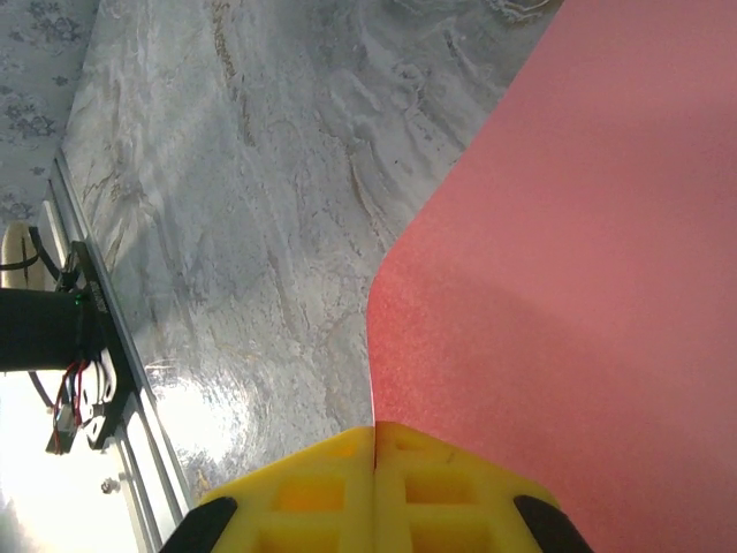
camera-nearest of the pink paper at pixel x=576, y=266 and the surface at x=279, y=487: The surface at x=279, y=487
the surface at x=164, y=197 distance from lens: 12 in
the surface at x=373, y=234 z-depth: 6 in
